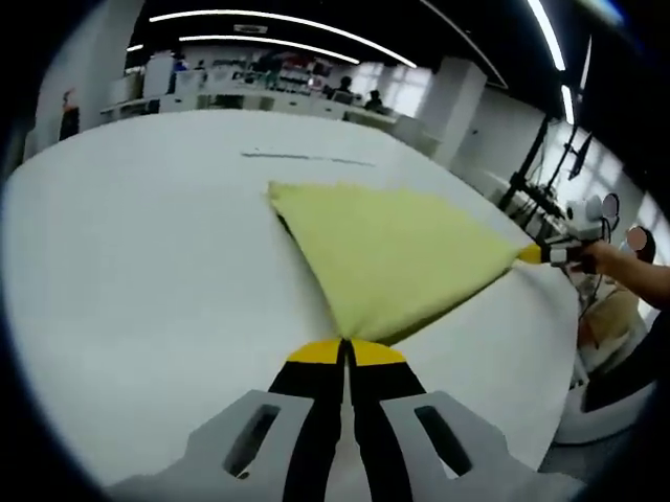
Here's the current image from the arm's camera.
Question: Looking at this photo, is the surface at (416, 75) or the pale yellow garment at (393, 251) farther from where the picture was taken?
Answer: The surface at (416, 75).

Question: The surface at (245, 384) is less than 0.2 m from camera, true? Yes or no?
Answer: Yes.

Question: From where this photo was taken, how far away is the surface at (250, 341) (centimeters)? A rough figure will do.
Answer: Around 12 cm.

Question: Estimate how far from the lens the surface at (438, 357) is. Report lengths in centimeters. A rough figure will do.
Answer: Around 15 cm.

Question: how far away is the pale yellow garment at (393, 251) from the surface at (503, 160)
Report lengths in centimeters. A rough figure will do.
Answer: Around 502 cm.

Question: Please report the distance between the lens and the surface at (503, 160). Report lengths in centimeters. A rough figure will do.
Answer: Around 355 cm.

